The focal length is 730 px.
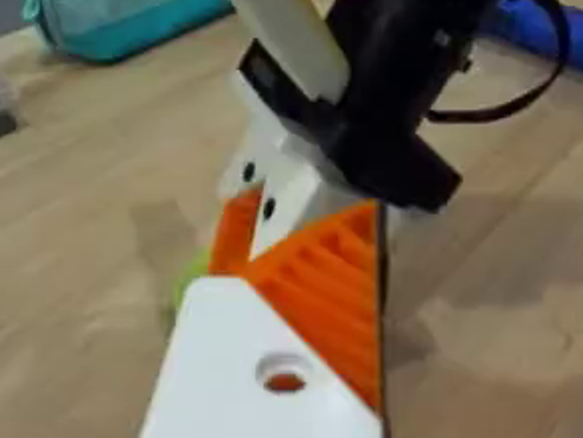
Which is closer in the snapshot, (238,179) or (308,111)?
(308,111)

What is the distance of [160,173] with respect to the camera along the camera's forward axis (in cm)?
49.5

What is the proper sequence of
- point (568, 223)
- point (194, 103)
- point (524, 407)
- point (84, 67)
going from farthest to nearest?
point (84, 67) → point (194, 103) → point (568, 223) → point (524, 407)

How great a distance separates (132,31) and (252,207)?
0.337 m

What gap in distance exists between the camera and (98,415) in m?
0.348

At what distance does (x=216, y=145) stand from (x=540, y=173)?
0.741 feet

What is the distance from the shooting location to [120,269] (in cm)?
42.4

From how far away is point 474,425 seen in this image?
335 mm

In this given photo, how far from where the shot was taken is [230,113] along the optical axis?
0.552 m

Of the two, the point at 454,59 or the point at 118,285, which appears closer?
the point at 454,59

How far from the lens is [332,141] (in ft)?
0.865

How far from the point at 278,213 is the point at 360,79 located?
0.219 ft

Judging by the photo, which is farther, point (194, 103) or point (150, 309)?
point (194, 103)

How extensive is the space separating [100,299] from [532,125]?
1.079 ft

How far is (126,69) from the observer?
1.996 feet

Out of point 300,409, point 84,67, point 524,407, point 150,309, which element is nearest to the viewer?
point 300,409

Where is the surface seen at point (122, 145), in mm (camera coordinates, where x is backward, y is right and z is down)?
(-522, -116, -52)

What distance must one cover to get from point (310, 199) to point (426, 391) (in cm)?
12.9

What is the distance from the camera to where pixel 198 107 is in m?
0.561

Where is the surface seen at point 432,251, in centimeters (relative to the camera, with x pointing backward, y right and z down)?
(-42.6, 8.4, 1.9)

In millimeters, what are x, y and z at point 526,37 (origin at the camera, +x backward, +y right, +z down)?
(-604, 202, -157)

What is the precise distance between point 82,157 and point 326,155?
286mm

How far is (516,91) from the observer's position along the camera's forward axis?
0.571 meters
